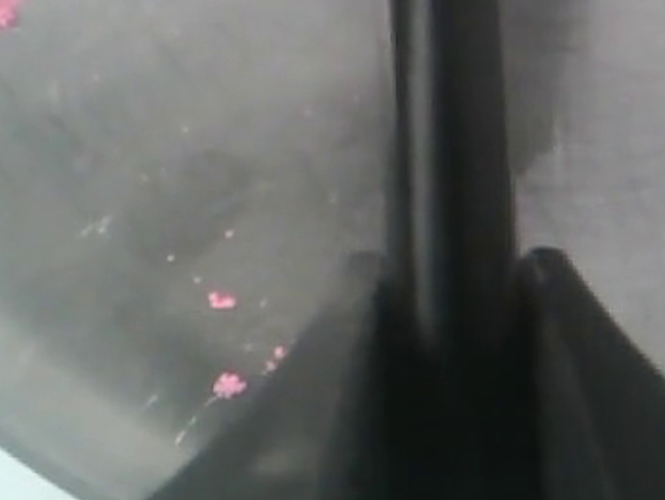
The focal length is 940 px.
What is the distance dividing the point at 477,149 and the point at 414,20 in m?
0.02

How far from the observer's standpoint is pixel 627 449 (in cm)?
7.6

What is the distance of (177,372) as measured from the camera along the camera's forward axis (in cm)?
15.3

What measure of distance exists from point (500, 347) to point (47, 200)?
0.250 ft

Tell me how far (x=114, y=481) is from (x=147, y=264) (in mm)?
33

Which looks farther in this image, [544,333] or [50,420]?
[50,420]

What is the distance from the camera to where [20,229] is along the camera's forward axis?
15.1 cm

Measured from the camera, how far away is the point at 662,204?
0.14 meters

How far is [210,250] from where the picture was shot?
148mm

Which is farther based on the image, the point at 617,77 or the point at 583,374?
the point at 617,77

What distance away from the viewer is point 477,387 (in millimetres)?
111

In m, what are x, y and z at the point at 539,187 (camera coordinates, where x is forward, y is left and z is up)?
(0.137, -0.030, 0.009)

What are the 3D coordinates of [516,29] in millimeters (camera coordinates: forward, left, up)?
(130, -26, 31)

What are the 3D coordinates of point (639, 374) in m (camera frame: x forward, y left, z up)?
(0.089, -0.029, -0.012)

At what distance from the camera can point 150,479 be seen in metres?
0.15

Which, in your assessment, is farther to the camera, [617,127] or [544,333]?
[617,127]

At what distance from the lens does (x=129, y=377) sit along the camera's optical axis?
0.504ft

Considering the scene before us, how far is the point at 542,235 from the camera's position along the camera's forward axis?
0.14m

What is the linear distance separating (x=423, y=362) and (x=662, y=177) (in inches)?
1.91
